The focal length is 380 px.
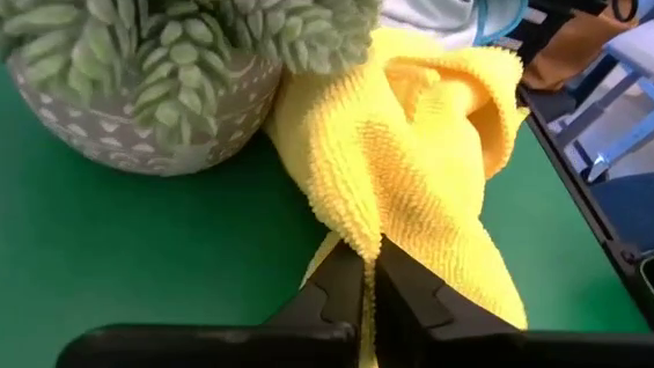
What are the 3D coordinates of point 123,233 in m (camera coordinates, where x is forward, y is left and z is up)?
(0.129, 0.071, -0.017)

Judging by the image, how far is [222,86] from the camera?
0.086 m

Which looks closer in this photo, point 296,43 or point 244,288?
point 296,43

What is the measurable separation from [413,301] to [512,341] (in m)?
0.031

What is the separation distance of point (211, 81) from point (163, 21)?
1.5cm

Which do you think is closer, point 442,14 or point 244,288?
point 244,288

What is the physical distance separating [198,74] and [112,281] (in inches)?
3.16

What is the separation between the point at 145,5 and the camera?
72 millimetres

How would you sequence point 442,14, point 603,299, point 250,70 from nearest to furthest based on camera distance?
point 250,70
point 603,299
point 442,14

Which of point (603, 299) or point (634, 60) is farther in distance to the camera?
point (634, 60)

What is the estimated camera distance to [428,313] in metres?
0.062

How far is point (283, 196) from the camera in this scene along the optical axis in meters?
0.161

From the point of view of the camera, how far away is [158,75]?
0.074m

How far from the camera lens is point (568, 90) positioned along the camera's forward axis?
966mm

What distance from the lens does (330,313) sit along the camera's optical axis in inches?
2.41

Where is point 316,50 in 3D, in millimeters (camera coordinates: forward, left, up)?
(86, 2, 31)

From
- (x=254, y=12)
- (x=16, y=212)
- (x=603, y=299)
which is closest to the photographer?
(x=254, y=12)

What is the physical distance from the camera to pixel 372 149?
10.3 cm

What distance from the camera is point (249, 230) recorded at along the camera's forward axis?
146 millimetres

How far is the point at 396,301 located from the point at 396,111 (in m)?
0.057

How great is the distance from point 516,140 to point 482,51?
0.137 meters

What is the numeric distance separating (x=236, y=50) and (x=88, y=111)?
0.051m

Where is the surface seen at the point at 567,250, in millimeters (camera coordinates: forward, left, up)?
(206, -131, -36)
